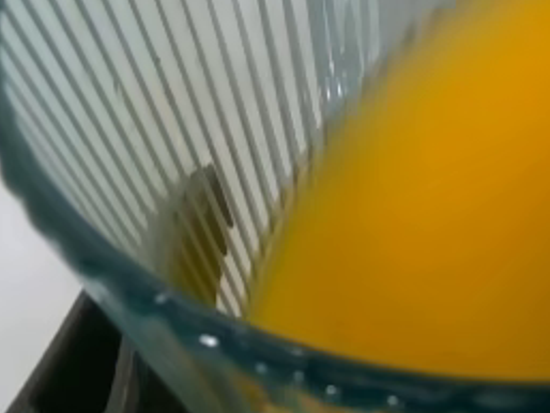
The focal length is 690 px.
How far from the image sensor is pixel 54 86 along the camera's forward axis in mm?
79

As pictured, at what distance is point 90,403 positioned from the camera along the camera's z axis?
0.080m

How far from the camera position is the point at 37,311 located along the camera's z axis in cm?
42.3

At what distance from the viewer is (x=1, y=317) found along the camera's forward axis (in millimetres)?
415

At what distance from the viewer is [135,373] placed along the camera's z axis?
0.266 feet

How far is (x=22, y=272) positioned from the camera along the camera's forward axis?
412mm
